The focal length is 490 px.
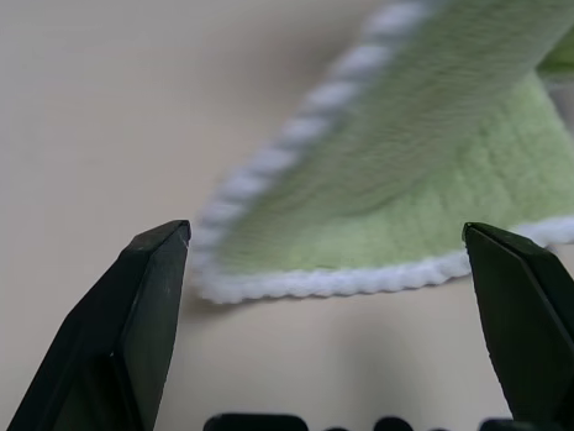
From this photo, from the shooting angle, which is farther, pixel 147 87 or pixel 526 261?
pixel 147 87

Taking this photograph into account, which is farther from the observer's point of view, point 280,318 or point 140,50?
point 140,50

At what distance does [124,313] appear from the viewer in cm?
8.2

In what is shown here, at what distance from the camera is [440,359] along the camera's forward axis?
0.173 m

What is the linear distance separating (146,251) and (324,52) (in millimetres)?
252

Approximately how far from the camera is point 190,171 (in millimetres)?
236

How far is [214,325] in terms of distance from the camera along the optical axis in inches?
7.02

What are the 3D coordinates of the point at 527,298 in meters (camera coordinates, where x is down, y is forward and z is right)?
(0.015, 0.090, 0.044)

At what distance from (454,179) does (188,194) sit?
0.121 m

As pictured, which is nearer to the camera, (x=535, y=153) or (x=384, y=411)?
(x=384, y=411)

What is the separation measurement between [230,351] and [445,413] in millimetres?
74

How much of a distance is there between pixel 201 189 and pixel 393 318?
0.104m

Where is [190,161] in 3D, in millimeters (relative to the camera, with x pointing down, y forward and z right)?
(-27, 240, -48)

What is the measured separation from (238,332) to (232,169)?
9.0 centimetres

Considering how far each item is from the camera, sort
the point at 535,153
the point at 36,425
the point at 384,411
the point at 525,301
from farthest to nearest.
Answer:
the point at 535,153 → the point at 384,411 → the point at 525,301 → the point at 36,425

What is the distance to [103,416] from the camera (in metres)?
0.078

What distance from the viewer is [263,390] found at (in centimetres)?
16.2

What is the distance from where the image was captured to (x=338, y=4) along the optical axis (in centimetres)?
36.6

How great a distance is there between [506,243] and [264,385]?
9.6 cm

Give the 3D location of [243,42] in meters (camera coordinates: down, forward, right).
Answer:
(-0.116, 0.320, -0.029)

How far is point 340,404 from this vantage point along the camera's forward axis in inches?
6.33

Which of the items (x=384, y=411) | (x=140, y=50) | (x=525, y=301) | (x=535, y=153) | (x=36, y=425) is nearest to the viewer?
(x=36, y=425)

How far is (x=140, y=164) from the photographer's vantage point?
0.236 meters
